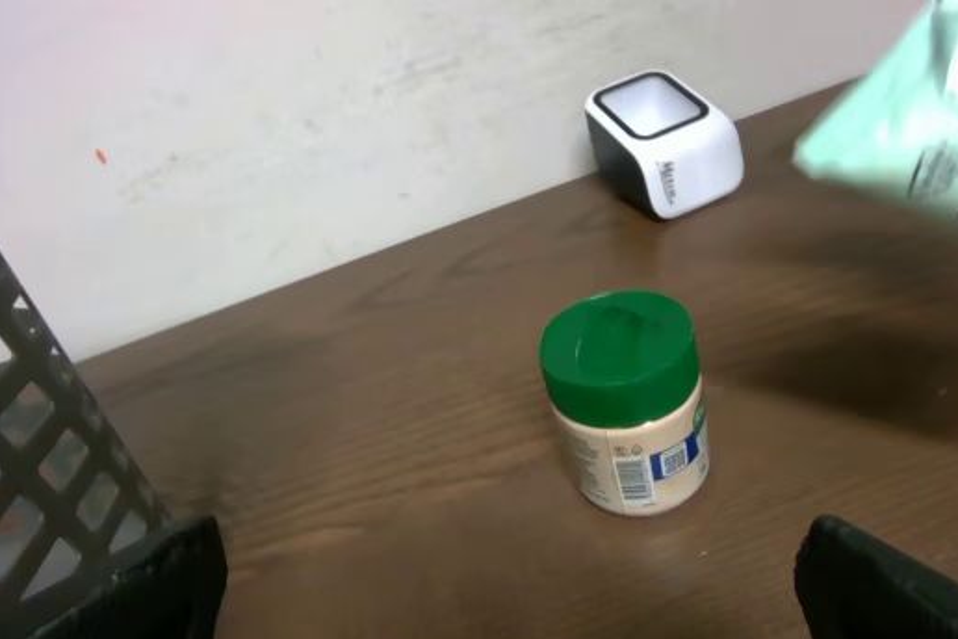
The image puts the barcode at column 635, row 483 at a depth of twenty-six centimetres.
Width-wise, the jar comes in at six centimetres.
From one end to the other, the jar is roughly ten centimetres.
A straight line from the barcode at column 635, row 483 to the jar at column 619, row 355 would be six centimetres long.
Along the camera's viewing axis, the jar is twenty-five centimetres out.
